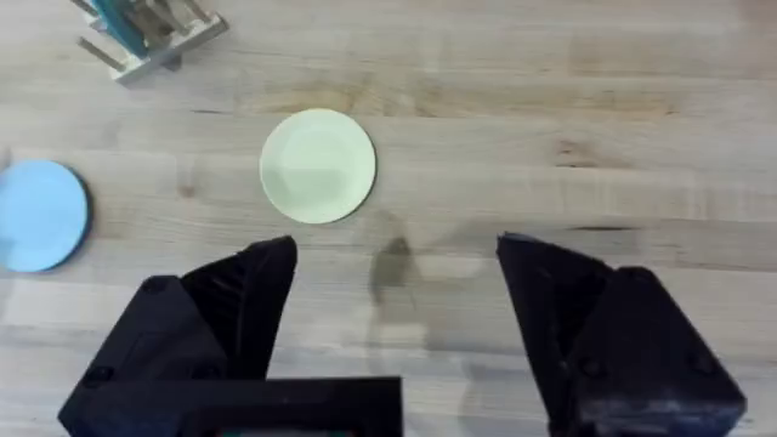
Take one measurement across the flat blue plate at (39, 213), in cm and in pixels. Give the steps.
Real size ≈ 11.4 cm
Opposite edges: (46, 160), (46, 271)
Apparent size = 271 - 160 = 111 px
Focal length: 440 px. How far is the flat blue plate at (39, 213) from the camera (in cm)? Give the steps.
Distance from the camera = focal length * real size / apparent size = 440 * 11.4 / 111 = 45.2 cm
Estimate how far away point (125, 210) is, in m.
0.451
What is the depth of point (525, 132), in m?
0.431
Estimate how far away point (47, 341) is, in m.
0.442
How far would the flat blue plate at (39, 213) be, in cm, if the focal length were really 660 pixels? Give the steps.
Distance from the camera = focal length * real size / apparent size = 660 * 11.4 / 111 = 67.8 cm
